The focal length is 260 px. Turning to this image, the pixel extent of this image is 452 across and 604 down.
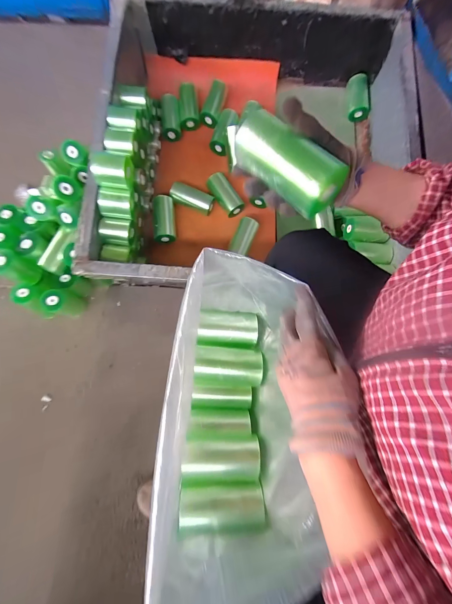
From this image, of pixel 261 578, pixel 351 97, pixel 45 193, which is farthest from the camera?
pixel 351 97

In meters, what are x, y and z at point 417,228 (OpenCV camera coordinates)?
(0.239, -0.091, 0.321)

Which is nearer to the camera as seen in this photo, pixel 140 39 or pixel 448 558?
pixel 448 558

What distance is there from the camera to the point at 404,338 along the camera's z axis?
206mm

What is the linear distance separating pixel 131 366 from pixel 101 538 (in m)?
0.36

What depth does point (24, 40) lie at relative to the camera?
1116 mm

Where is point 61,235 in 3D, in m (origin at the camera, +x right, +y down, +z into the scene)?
(-0.395, -0.160, 0.620)

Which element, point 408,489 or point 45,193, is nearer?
point 408,489

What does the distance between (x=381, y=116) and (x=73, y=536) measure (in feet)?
4.30

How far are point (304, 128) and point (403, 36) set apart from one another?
79.6 cm

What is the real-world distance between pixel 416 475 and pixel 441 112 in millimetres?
811

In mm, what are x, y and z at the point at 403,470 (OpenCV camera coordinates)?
(122, 116, 177)

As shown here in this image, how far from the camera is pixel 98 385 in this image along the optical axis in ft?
2.17

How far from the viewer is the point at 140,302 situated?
28.35 inches

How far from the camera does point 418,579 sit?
0.553ft

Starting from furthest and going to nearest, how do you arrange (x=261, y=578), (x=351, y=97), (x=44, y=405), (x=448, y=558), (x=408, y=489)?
(x=351, y=97) → (x=44, y=405) → (x=261, y=578) → (x=408, y=489) → (x=448, y=558)

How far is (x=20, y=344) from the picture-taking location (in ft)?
2.25

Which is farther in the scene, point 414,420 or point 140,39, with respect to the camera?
point 140,39

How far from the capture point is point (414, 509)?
0.17 m

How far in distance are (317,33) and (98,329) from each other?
1.04m

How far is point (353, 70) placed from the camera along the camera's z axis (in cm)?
82.8

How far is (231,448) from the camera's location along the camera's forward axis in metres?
0.41

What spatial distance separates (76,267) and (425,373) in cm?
60.5
